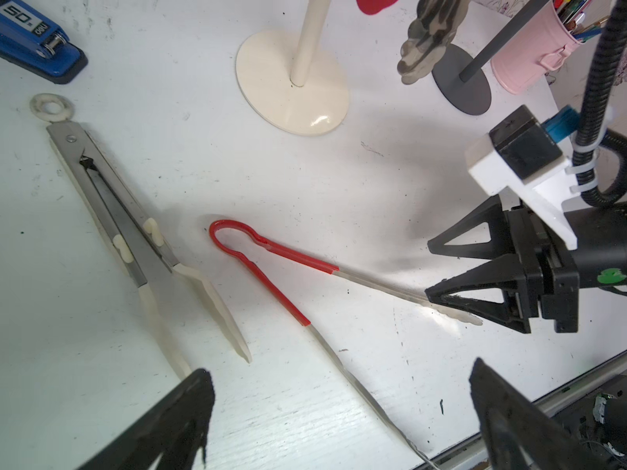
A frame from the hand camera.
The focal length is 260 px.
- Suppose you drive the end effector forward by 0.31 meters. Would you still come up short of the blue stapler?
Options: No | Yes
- No
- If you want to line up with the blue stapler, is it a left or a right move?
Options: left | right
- left
